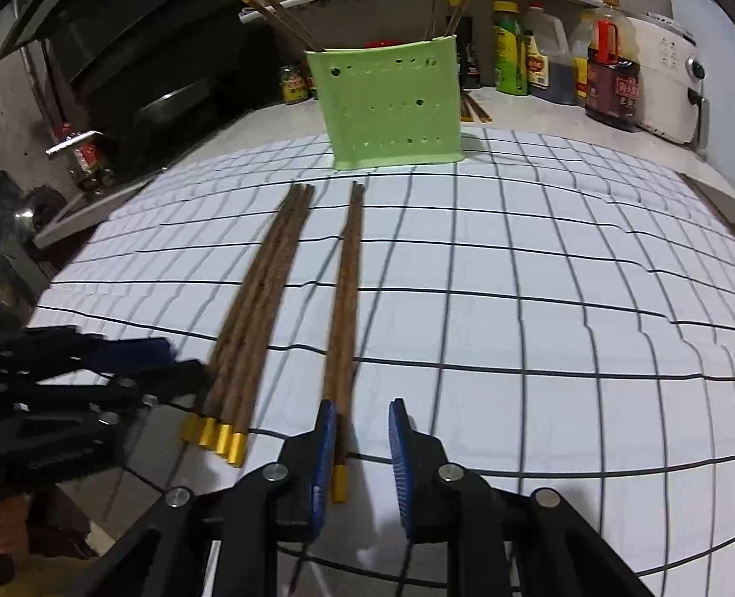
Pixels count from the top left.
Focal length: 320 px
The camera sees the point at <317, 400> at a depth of 0.142 metres.
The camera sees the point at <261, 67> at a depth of 0.700 metres.
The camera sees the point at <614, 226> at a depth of 0.202 metres.
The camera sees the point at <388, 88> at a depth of 0.255 metres.
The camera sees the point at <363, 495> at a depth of 0.109 metres.
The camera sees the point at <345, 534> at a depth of 0.099 metres.
